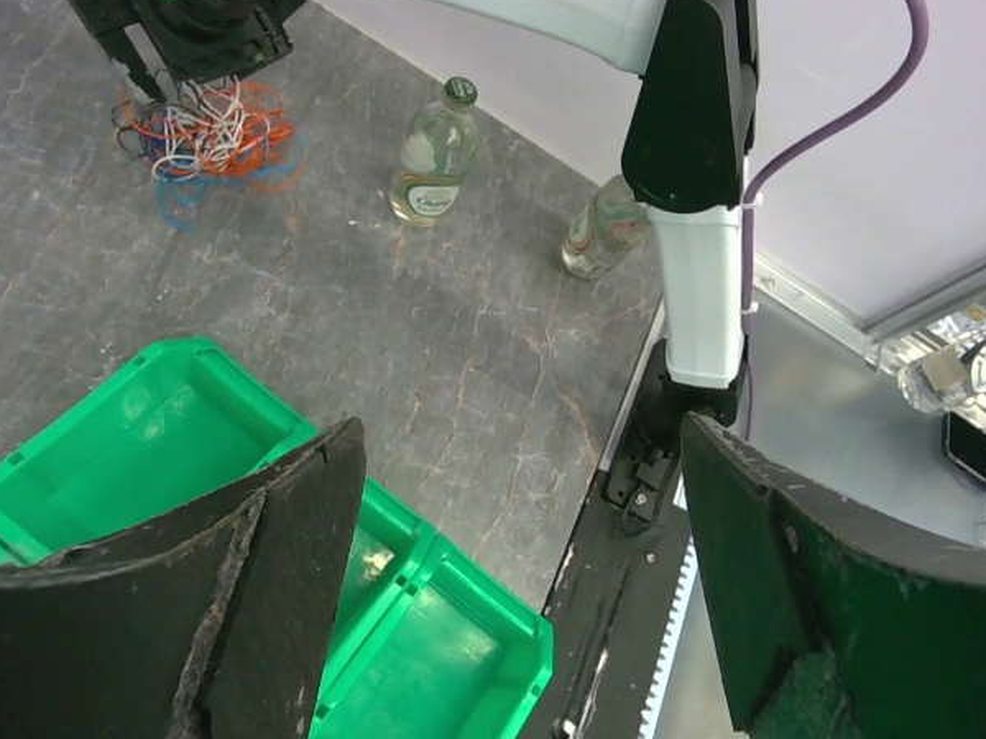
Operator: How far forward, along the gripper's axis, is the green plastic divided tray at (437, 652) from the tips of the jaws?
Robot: 6.0 centimetres.
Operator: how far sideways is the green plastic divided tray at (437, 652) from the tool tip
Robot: 6.9 centimetres to the left.
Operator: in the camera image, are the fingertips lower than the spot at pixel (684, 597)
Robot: No.
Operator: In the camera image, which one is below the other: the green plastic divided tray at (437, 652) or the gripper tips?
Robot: The green plastic divided tray at (437, 652).
